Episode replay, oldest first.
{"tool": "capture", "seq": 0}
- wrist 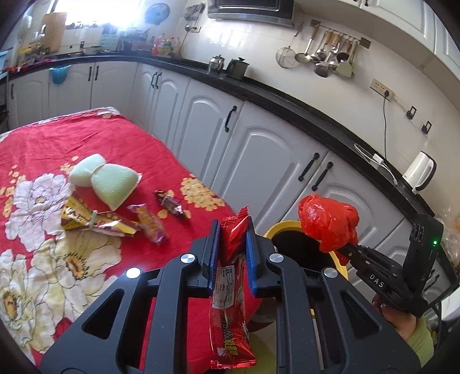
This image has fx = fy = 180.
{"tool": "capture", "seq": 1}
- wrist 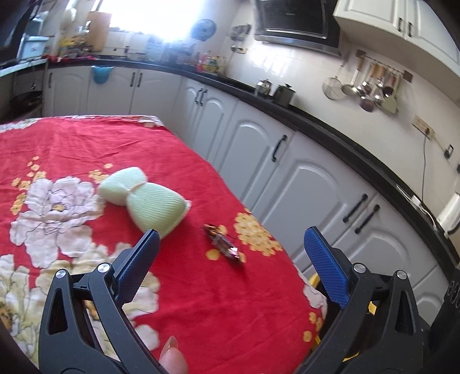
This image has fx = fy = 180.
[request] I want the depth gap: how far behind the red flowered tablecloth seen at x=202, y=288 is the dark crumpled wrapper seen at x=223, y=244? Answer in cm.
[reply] 5.1 cm
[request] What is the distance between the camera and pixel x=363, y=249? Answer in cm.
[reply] 46.2 cm
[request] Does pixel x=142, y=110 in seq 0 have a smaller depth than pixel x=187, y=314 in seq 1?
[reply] no
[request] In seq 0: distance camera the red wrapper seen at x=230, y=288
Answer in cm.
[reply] 8.9 cm
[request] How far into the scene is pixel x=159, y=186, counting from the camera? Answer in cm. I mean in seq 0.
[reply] 31.4 cm
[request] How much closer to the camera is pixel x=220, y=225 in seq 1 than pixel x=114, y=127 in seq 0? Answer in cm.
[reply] 12.9 cm
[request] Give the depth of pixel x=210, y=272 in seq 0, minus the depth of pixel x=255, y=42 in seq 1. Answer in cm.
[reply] -130.8 cm
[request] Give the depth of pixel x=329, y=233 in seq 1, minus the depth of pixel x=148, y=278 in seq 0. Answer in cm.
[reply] 50.8 cm
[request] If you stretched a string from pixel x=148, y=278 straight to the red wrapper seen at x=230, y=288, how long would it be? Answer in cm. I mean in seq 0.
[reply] 4.7 cm
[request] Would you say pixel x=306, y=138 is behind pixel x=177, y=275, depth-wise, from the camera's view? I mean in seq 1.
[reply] yes
